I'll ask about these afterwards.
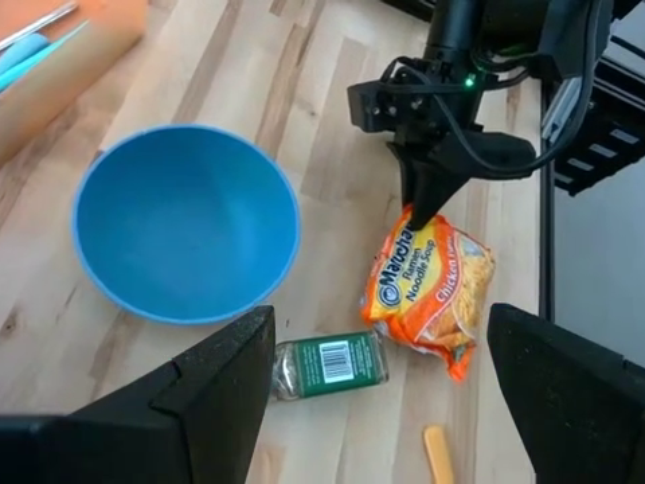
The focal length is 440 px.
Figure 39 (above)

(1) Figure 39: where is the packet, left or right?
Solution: Right.
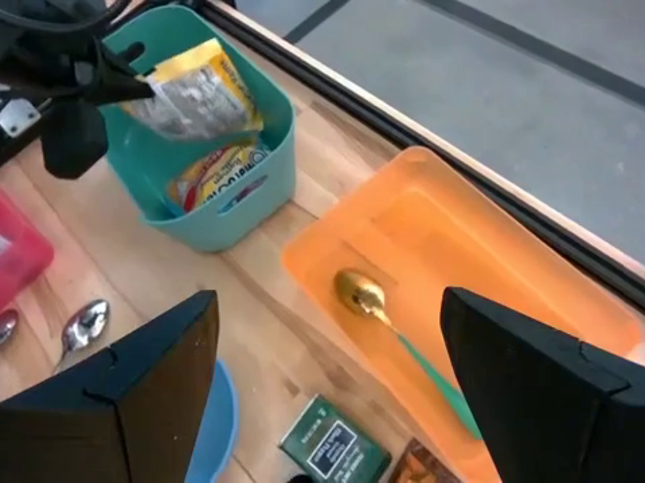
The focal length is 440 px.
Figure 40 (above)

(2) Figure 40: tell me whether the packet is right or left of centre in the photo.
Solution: Left.
